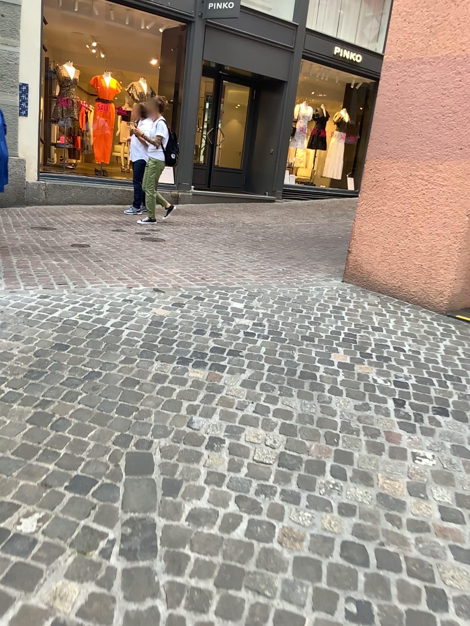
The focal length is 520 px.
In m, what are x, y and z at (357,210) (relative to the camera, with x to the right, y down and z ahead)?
(1.06, -0.83, 4.50)

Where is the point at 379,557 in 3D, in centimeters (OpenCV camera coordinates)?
(48, 84, 174)

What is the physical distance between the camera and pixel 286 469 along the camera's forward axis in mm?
2123

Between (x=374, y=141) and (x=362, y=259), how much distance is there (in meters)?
0.98

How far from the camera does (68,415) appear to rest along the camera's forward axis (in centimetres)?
231

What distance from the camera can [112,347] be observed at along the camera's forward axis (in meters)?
2.96

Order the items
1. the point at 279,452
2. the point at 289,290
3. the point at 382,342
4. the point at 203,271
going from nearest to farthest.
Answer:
1. the point at 279,452
2. the point at 382,342
3. the point at 289,290
4. the point at 203,271

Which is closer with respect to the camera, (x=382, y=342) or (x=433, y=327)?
(x=382, y=342)

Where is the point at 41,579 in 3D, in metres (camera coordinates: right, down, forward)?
(-0.57, 0.81, 1.53)

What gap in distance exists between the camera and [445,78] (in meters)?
3.87

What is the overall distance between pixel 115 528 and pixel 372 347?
2.08m

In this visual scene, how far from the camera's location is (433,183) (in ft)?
13.2

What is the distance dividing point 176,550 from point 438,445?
4.31ft

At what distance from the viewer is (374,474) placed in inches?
84.4

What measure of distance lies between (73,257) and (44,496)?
10.6ft

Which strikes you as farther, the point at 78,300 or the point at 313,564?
the point at 78,300

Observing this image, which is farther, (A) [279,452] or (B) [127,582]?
(A) [279,452]

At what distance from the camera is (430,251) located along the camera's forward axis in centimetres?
410

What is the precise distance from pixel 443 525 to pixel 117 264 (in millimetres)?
3452

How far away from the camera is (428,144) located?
13.2ft

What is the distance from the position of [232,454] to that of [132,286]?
2159 millimetres

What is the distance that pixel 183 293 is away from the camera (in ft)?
13.1

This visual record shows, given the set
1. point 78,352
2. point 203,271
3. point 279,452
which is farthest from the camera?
point 203,271
